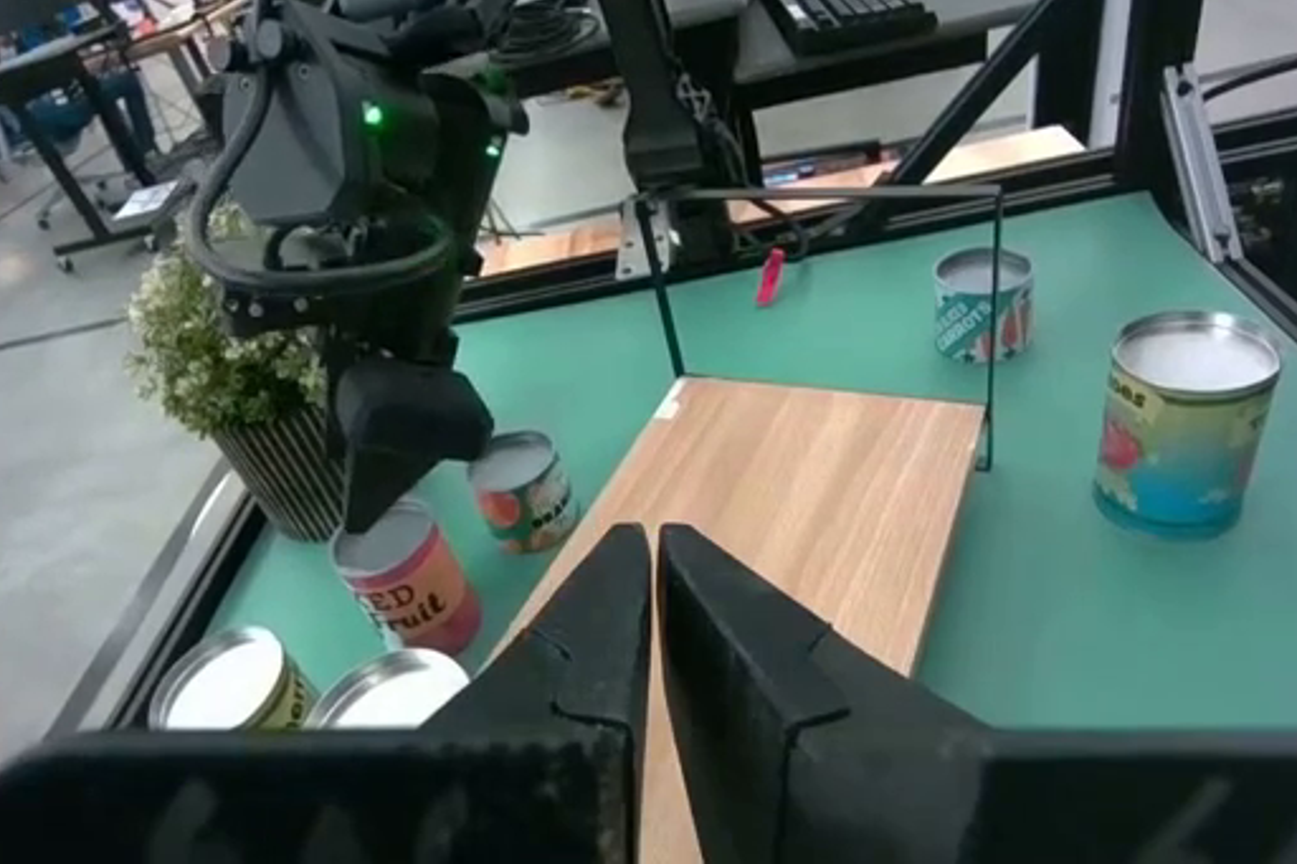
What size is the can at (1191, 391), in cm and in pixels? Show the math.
Physical size ≈ 11.3 cm
Endpoints: (1172, 535), (1202, 312)
Size in the image = sqrt((1202 - 1172)^2 + (535 - 312)^2) = 225 px
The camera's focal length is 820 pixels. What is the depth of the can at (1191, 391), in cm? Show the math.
Depth = focal length * physical size / size in the image = 820 * 11.3 / 225 = 41.2 cm
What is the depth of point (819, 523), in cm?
43.5
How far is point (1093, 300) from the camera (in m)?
0.586
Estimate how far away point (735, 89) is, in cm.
103.1
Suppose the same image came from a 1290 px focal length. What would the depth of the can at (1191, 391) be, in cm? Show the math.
Depth = focal length * physical size / size in the image = 1290 * 11.3 / 225 = 64.8 cm
